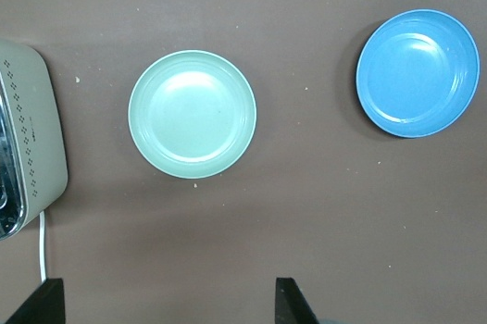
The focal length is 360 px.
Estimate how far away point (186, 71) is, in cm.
55.7
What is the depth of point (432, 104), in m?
0.578
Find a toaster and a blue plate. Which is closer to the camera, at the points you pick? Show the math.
Toaster: at (4, 72), depth ≈ 40.4 cm
Blue plate: at (418, 67), depth ≈ 57.0 cm
Compare the depths: 40.4 < 57.0
Answer: toaster
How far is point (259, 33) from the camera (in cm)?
56.3
